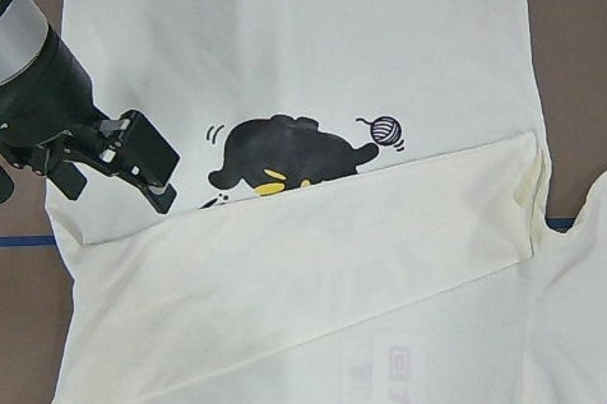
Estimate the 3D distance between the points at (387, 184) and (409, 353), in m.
0.160
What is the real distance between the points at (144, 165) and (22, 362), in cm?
27.6
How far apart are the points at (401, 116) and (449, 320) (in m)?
0.209
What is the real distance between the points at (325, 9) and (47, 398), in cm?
45.9
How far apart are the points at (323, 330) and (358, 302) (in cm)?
4.2
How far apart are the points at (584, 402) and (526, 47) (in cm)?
35.8
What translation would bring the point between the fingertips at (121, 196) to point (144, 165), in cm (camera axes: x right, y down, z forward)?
4.1, -3.1, -8.8
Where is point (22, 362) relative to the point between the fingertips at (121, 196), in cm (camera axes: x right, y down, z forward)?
-10.4, 15.1, 6.0
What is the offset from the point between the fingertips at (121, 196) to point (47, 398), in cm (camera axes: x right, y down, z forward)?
-7.5, 17.7, 4.1
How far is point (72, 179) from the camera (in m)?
0.722
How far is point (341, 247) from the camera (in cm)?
82.4
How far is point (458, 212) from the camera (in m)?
0.844
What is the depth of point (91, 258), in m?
0.804
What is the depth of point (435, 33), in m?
0.928
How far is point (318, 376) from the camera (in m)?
0.779
